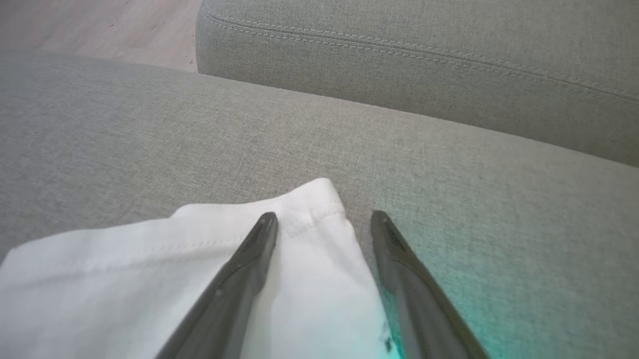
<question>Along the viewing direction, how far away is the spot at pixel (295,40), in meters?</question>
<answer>0.231 m.</answer>
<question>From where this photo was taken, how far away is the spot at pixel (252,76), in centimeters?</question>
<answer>26.2 cm.</answer>
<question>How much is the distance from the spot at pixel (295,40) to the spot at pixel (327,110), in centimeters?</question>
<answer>13.3 cm.</answer>
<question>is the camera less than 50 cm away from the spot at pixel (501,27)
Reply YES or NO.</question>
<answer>YES.</answer>
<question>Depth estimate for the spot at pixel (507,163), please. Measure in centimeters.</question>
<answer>12.2 cm.</answer>
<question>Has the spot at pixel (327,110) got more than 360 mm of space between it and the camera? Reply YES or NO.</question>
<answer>NO.</answer>
